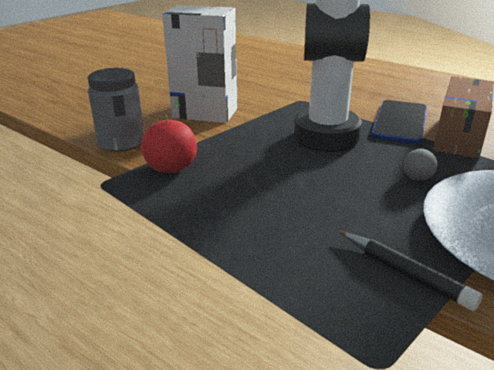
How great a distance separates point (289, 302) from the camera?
438 millimetres

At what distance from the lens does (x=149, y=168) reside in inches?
25.96

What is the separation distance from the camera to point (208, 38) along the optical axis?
0.726m

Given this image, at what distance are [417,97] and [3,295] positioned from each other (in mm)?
1294

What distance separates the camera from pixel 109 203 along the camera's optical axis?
74.68 inches

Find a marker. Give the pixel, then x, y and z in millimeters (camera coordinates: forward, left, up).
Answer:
(417, 271), at (451, -160, -81)

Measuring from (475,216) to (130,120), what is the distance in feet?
1.518

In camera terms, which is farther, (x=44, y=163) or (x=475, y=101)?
(x=44, y=163)

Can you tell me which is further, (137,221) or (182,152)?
(137,221)

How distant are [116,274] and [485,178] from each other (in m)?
1.213

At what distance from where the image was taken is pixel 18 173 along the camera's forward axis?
211.2 centimetres

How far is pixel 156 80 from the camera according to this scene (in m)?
0.981

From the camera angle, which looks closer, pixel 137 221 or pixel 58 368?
pixel 58 368

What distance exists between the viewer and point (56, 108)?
2.800 feet

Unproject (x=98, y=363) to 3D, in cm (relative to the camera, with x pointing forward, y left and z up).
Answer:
(124.1, 38.3, -46.0)

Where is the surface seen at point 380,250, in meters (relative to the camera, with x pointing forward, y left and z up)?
(0.477, -0.132, -0.065)

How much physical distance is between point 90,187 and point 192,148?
1492mm

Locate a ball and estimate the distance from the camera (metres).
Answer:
(420,165), 0.600 metres

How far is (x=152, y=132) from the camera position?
0.614 metres
